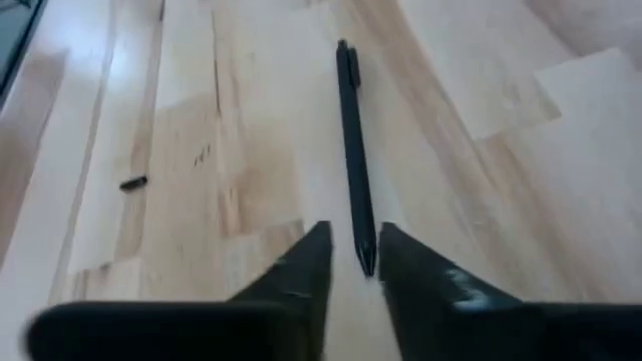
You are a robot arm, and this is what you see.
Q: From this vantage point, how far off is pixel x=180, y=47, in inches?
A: 10 inches.
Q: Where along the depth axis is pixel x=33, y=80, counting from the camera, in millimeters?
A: 269 millimeters.
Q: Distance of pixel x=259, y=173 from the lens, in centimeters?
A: 17 centimeters.
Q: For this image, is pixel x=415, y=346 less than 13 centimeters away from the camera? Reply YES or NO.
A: YES.
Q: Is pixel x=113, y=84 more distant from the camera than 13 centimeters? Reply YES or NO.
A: YES.
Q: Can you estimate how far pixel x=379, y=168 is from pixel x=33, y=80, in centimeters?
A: 30 centimeters.
